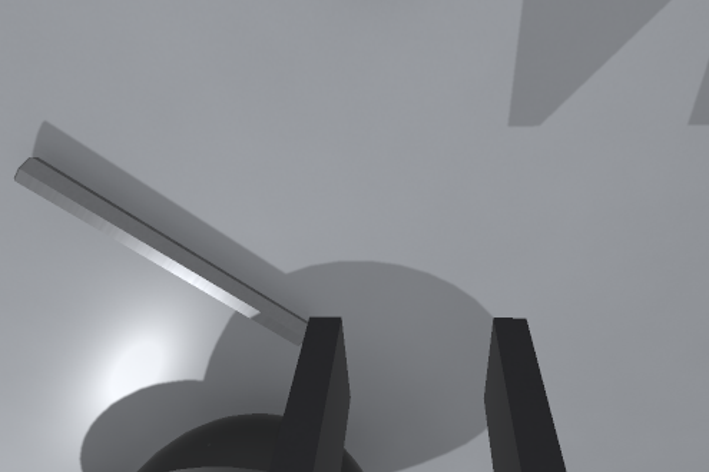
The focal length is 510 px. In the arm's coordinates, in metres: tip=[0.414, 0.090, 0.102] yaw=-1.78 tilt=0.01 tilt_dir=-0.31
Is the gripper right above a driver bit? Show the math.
Driver bit: at (158, 248)
Spot straight below the gripper: (417, 258)
Offset right in the picture: about -0.064 m
Offset up in the picture: about 0.008 m
Picture right, in the arm's axes = (cos(yaw), sin(yaw)) = (cos(-1.78), sin(-1.78)) = (-0.208, -0.978)
Picture up, in the arm's axes = (-sin(yaw), cos(yaw)) = (0.978, -0.208)
Move = offset right * picture right + offset up * picture up = -0.064 * (-0.208, -0.978) + 0.008 * (0.978, -0.208) = (0.021, 0.061) m
Goal = tip + move = (0.414, 0.090) + (0.021, 0.061) = (0.435, 0.151) m
Distance to move = sqrt(0.021^2 + 0.061^2) = 0.065 m
Lined up (within 0.02 m)? 0.065 >= 0.02, so no
